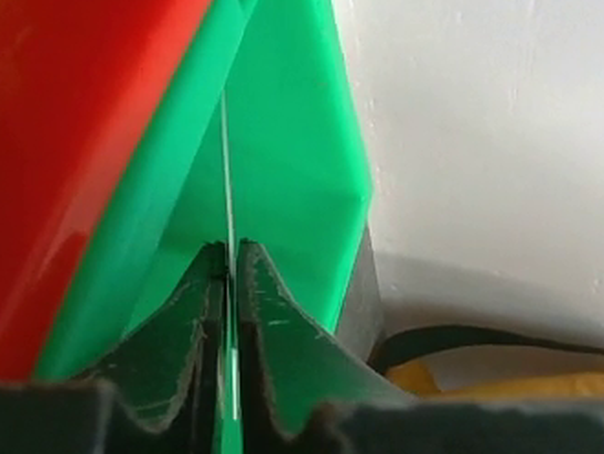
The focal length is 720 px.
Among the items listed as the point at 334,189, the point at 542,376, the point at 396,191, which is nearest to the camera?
the point at 334,189

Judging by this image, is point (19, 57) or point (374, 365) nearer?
point (19, 57)

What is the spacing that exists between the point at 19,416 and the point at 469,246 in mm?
597

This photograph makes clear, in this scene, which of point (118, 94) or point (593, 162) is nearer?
point (118, 94)

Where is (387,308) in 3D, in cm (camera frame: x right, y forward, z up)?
(8.0, 70.7, -7.7)

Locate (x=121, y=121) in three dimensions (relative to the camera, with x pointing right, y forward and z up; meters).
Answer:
(-0.025, 0.097, 0.015)

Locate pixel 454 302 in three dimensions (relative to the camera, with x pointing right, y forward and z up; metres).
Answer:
(0.139, 0.679, -0.068)

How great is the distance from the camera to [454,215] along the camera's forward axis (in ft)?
1.911

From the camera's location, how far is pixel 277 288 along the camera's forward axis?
12.0 centimetres

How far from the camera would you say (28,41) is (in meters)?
0.104

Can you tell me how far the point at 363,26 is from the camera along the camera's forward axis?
1.496 ft

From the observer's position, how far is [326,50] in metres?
0.167

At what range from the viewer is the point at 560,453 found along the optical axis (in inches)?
1.32

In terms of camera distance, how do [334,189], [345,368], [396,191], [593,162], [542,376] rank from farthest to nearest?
[542,376] > [396,191] > [593,162] > [334,189] > [345,368]

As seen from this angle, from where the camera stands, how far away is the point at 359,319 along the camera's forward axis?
0.595m

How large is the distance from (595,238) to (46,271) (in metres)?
0.537

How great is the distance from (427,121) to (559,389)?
0.263m

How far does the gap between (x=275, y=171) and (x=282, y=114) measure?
0.082ft

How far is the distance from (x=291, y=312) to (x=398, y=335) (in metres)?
0.589

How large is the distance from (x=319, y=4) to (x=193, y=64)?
55 millimetres

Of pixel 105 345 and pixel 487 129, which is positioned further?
pixel 487 129

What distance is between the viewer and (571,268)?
0.596m

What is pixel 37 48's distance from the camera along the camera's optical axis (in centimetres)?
10.2
